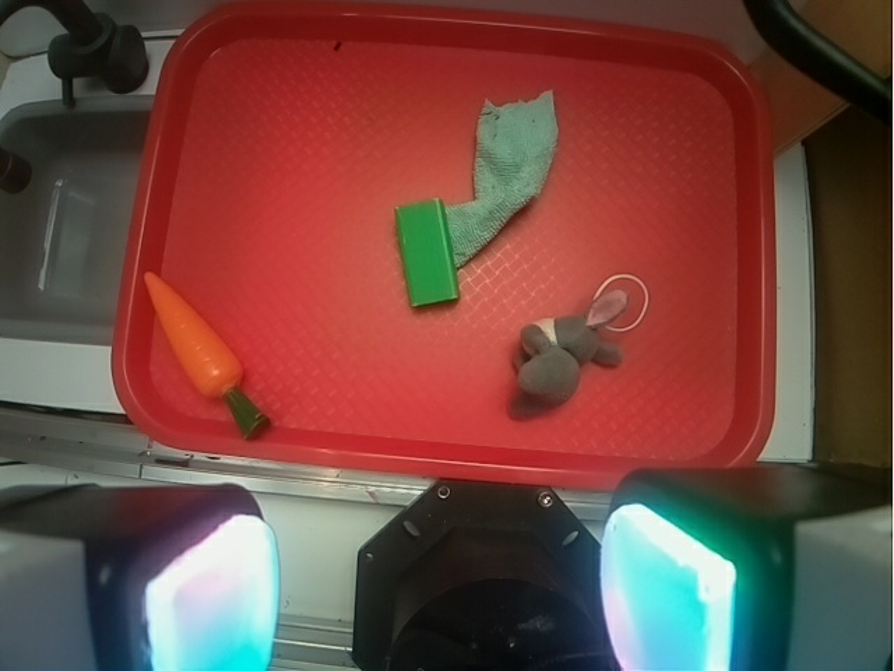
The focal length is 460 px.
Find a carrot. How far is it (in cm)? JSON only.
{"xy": [196, 336], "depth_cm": 28.1}
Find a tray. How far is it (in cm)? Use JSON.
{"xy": [460, 442], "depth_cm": 28.5}
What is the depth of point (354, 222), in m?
0.300
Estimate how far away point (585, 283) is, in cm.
29.2
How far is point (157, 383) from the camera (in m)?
0.295
